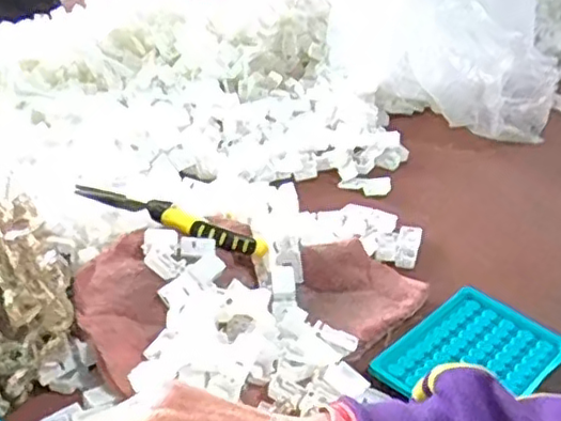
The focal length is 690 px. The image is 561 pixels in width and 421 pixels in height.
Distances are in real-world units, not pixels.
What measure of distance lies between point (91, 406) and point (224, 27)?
63.5cm

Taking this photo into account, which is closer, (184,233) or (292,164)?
(184,233)

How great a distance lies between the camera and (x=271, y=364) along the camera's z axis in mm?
473

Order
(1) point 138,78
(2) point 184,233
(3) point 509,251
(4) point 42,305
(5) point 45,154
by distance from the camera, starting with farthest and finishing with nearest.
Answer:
(1) point 138,78 > (5) point 45,154 > (3) point 509,251 > (2) point 184,233 > (4) point 42,305

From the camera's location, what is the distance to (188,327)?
0.477 m

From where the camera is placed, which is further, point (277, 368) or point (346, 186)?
point (346, 186)

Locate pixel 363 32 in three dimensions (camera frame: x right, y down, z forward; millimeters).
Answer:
(106, -226, 868)

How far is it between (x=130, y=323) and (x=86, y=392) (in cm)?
5.5

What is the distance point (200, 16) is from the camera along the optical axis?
3.170 ft

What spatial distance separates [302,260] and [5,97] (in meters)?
0.439

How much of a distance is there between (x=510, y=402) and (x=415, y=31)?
1.889 ft

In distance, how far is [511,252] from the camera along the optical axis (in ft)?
2.074

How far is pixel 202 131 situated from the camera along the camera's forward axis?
0.799m

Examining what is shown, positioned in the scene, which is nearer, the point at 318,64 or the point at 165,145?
the point at 165,145

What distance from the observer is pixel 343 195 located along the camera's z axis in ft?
2.364

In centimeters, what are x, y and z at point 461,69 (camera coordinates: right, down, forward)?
(20.8, -16.2, 78.5)

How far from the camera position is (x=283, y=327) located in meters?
0.507

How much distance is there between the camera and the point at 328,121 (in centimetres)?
83.5

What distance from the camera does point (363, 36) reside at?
0.871 m

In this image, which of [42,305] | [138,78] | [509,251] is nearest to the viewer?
[42,305]

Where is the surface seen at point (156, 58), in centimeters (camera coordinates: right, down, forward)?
(-17.1, -21.0, 95.4)

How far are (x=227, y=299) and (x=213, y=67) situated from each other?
0.503 meters

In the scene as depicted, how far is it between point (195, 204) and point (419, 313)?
21.9 centimetres
